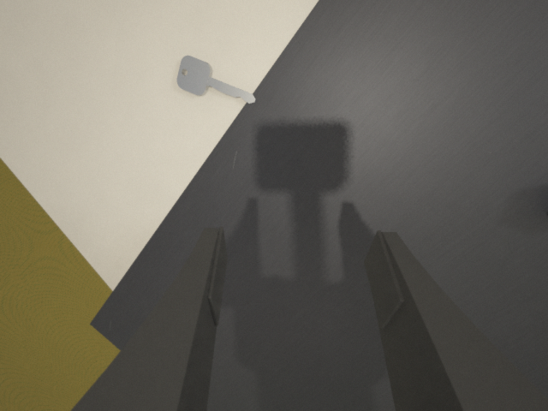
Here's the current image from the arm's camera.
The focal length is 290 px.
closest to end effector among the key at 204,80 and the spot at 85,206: key at 204,80
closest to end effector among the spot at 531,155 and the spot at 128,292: spot at 531,155
